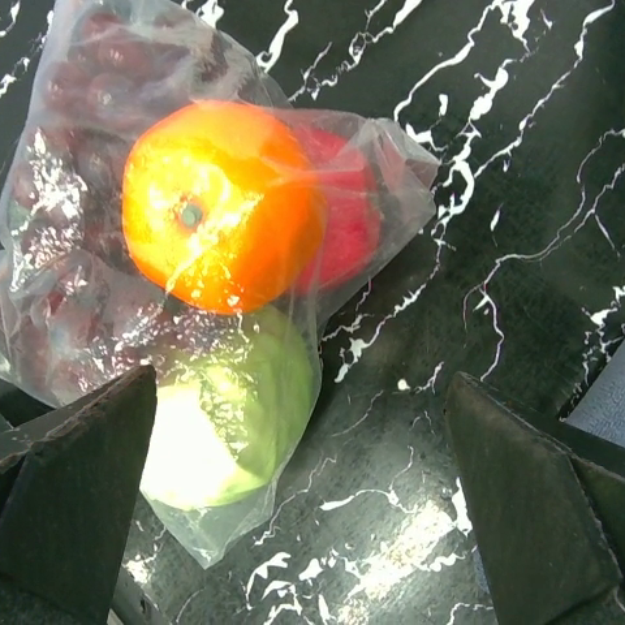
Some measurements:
<question>Does the hand's line of travel pass the green apple @ x=236, y=400 at a distance of 2.9 cm or less?</question>
<answer>no</answer>
<question>In the direction the gripper is pointing, how far off is the green apple @ x=236, y=400?</question>
<answer>about 2 cm</answer>
